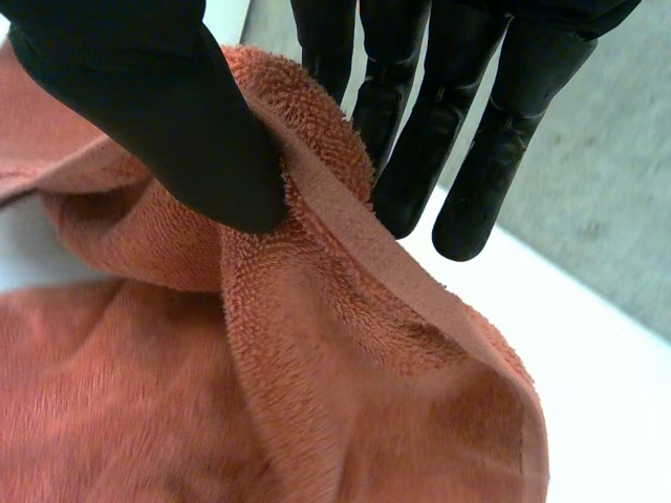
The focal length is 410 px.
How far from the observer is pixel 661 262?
53.1cm

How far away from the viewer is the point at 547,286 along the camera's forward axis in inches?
21.54

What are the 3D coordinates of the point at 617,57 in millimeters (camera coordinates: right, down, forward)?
(360, -241, 516)

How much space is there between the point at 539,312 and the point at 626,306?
0.546ft

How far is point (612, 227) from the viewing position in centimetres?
55.5

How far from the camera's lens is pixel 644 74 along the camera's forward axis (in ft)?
1.650

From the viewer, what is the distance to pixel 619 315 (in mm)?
552

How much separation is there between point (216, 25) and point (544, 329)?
806 millimetres

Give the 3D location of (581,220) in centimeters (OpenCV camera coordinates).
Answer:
(35.1, -3.9, 57.7)

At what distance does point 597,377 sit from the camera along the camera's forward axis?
45.1cm

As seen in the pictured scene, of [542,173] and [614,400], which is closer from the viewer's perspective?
[614,400]

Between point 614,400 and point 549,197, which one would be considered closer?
point 614,400

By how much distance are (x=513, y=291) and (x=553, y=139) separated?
23.4cm

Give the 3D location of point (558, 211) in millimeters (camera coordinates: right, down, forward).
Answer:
(327, -53, 593)

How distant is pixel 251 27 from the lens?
2.897 ft

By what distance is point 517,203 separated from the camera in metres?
0.625

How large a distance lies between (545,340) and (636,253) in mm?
203

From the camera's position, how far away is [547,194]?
597mm

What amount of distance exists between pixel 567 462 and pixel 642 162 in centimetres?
38.5

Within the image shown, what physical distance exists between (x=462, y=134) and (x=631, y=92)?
22.0 centimetres
